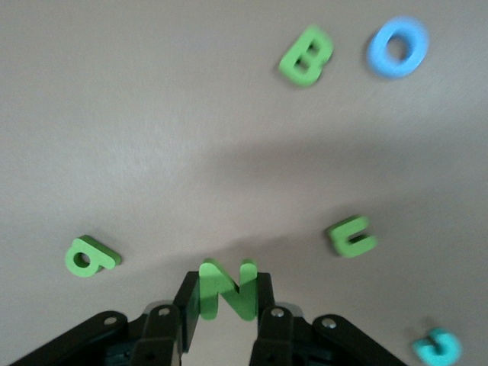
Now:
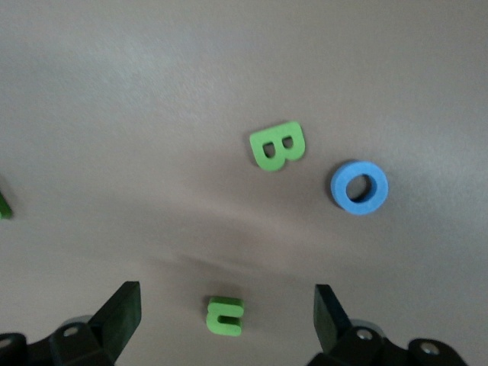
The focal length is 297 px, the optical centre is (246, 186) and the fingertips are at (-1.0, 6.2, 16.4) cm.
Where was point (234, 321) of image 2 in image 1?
[363, 236]
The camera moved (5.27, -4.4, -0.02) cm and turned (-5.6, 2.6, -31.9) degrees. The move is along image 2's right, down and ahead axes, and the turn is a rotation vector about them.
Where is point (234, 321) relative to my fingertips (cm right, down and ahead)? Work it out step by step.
Match in image 1: (363, 236)
Lens distortion: small
Corrected for the turn = (363, 236) rotated by (5.6, -2.6, 31.9) degrees = (312, 256)
Disparity in x = 312 - 234 = 78 px
Pixels from centre = 312 - 246 = 66 px
Depth = (focal length * move right - pixels from centre * move ahead) / disparity = (297 * 5.27 - 66 * (-0.02)) / 78 = (1565.19 - (-1.32)) / 78 = 1566.51 / 78 = 20.1 cm
Right of the camera = (x - centre x) * depth / focal length = (234 - 246) * 20.1 / 297 = -0.8 cm
Down from the camera = (y - centre y) * depth / focal length = (321 - 186) * 20.1 / 297 = 9.1 cm
Offset = (right, down, depth) - fingertips = (-0.8, 9.1, 20.1) - (-1.0, 6.2, 16.4) = (0.2, 2.9, 3.7) cm
Between the fingers? no
